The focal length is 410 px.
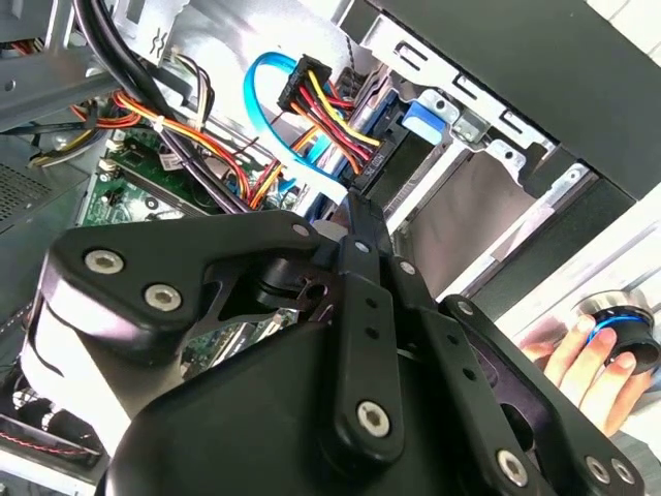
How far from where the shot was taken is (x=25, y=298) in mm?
371

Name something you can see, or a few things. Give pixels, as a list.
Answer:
- glossy blue ribbon cable (251,93)

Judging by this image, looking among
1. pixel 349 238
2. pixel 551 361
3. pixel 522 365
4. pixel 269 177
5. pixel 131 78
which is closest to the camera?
pixel 522 365

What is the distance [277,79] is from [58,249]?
269 millimetres

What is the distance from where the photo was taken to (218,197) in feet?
0.91

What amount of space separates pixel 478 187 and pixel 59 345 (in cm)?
25.0

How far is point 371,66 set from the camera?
29.2 cm

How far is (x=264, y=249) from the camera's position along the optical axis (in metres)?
0.10

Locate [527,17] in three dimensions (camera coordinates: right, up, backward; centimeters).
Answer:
(6.2, 7.2, -12.7)

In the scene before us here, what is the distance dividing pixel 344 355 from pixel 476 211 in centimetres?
20.2

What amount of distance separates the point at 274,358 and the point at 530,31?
128 millimetres

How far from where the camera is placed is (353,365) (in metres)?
0.07

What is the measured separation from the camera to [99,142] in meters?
0.34

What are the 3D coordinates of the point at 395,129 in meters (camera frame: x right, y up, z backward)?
(0.027, 0.048, -0.171)

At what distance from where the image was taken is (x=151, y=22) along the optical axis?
0.796 feet

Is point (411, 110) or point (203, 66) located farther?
point (203, 66)

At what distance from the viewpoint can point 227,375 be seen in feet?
0.23

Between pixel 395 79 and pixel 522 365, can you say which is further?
pixel 395 79
